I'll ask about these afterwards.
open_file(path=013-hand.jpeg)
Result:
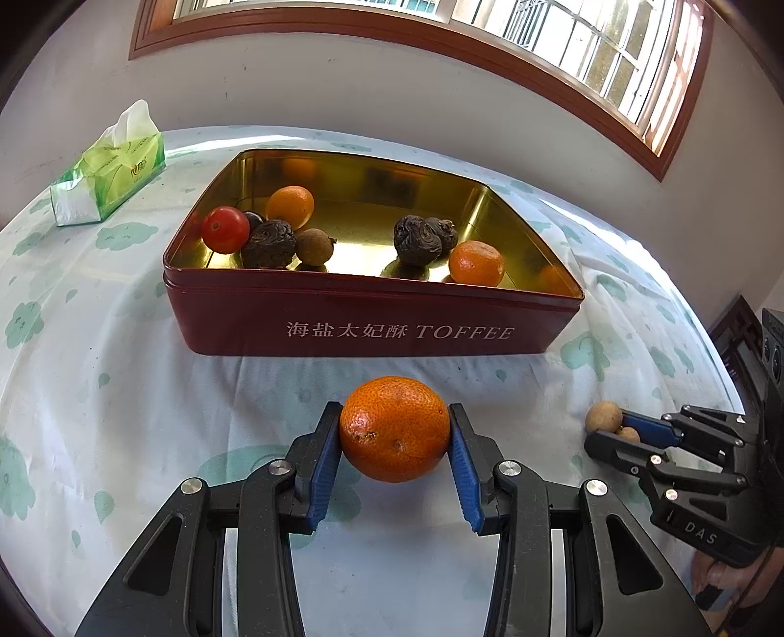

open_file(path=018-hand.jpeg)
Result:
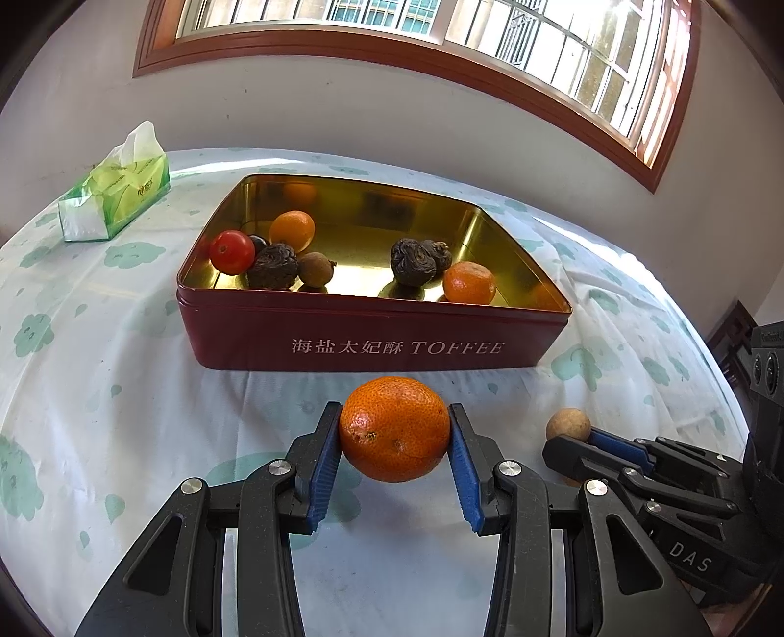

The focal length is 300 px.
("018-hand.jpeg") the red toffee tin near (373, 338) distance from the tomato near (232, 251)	10 cm.
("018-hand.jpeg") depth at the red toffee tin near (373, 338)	15 cm.
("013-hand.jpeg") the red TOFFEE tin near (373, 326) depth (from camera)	14 cm.
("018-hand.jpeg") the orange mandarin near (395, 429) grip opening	4 cm.
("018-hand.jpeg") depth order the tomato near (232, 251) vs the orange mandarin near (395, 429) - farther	The tomato.
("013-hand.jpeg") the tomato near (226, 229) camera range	15 cm.
